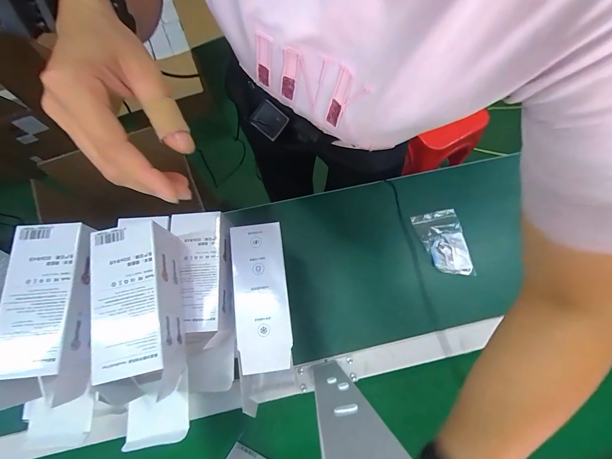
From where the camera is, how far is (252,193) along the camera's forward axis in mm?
974

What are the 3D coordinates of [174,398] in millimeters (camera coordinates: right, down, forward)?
(-153, 197, 336)

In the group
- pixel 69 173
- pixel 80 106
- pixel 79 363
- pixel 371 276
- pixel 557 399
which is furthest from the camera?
pixel 69 173

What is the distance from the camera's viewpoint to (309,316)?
0.523 meters

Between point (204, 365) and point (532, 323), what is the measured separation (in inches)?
15.61

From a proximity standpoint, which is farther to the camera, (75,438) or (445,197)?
(445,197)

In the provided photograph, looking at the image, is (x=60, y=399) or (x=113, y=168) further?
(x=60, y=399)

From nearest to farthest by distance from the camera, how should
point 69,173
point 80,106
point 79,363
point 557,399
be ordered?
point 80,106, point 557,399, point 79,363, point 69,173

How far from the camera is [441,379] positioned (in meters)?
0.514

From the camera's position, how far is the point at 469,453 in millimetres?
251

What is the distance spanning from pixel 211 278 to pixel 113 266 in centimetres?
11.2

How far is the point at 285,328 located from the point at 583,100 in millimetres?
336

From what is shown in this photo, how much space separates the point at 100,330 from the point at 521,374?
1.334 feet

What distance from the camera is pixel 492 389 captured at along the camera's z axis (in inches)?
10.68

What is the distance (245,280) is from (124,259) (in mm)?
141

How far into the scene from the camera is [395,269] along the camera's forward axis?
21.96 inches

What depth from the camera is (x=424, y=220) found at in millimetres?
561

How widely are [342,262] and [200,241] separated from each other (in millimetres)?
282

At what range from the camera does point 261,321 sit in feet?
1.213

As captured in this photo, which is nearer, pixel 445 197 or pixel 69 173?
pixel 445 197

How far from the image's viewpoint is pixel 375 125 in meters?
0.253

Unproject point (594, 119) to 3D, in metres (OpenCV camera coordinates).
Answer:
(0.163, -0.062, 0.164)

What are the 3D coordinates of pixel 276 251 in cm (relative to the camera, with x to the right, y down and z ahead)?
(-4.1, 3.1, 39.9)
